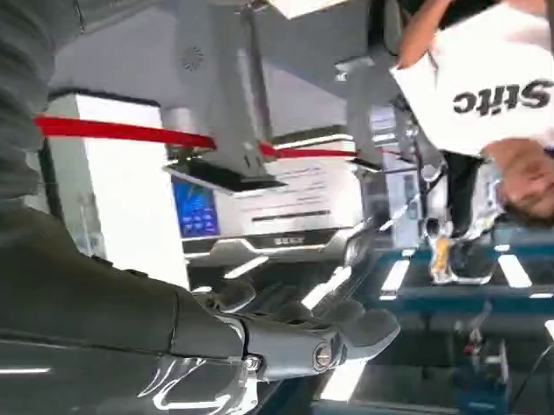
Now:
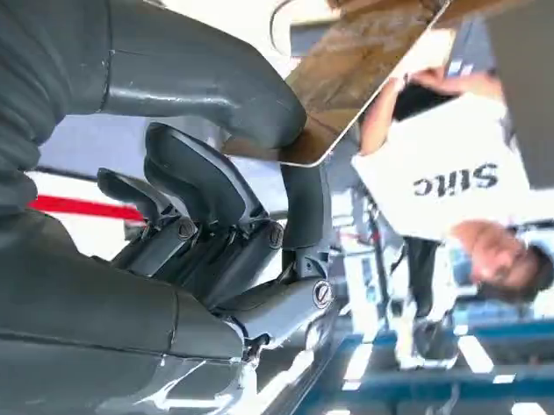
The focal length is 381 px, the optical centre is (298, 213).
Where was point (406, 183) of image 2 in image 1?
[448, 97]
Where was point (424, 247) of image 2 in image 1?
[466, 164]
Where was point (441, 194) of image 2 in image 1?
[483, 112]
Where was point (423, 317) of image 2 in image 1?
[459, 235]
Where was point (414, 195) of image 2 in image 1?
[455, 111]
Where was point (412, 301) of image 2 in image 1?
[448, 220]
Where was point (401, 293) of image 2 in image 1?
[438, 212]
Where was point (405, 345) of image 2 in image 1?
[439, 262]
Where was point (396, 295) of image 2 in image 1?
[433, 214]
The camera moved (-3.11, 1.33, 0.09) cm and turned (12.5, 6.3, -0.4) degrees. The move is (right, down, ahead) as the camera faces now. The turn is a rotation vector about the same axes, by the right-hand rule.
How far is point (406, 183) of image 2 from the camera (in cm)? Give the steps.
In image 1: (448, 97)
Lens distortion: small
Corrected for the turn = (448, 97) rotated by (-12.5, -6.3, 0.4) degrees = (397, 187)
Disparity in x = 397 - 406 = -9 px, too small to triangulate
Depth ~ 122.1 cm
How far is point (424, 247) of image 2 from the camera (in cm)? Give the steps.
In image 1: (466, 164)
Lens distortion: small
Corrected for the turn = (466, 164) rotated by (-12.5, -6.3, 0.4) degrees = (417, 249)
Disparity in x = 417 - 424 = -7 px, too small to triangulate
Depth ~ 193.2 cm
